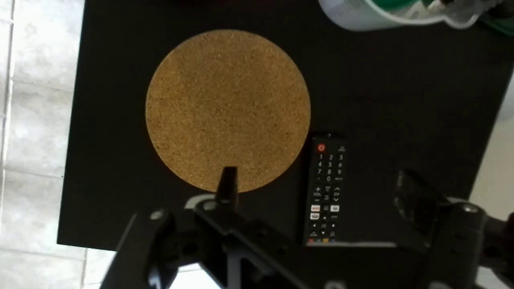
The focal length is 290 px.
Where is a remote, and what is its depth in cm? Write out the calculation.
Position in the image: (327, 193)
Edge pixels: (307, 188), (340, 192)
Size in pixels = √((340 - 307)² + (192 - 188)²) = 33 px
True size ≈ 4.0 cm
Depth = focal length × true size / size in pixels = 290 × 4.0 / 33 = 35.2 cm
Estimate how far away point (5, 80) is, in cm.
96.7
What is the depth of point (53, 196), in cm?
105.9
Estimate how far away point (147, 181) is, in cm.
33.6
